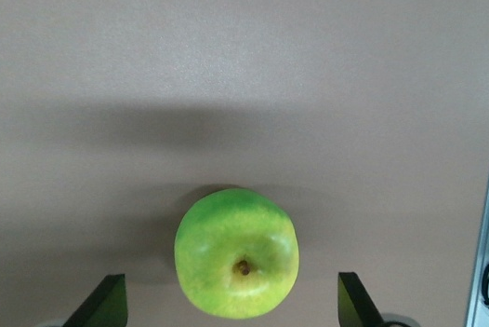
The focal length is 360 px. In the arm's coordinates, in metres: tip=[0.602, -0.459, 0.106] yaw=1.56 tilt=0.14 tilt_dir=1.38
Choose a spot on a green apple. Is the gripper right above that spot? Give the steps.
Green apple: at (236, 240)
Where the gripper would land: (225, 238)
Gap right in the picture ~ 0.007 m
Gap up in the picture ~ -0.002 m
Picture right, in the arm's axes = (cos(yaw), sin(yaw)) = (cos(1.56), sin(1.56)) = (0.011, 1.000)
Picture up, in the arm's axes = (-sin(yaw), cos(yaw)) = (-1.000, 0.011)
Move = gap right * picture right + gap up * picture up = 0.007 * (0.011, 1.000) + (-0.002) * (-1.000, 0.011) = (0.002, 0.007) m
Goal = tip + move = (0.602, -0.459) + (0.002, 0.007) = (0.604, -0.452) m
Length of the move = sqrt(0.002**2 + 0.007**2) = 0.007 m
Lined up (within 0.02 m)? 0.007 < 0.02, so yes
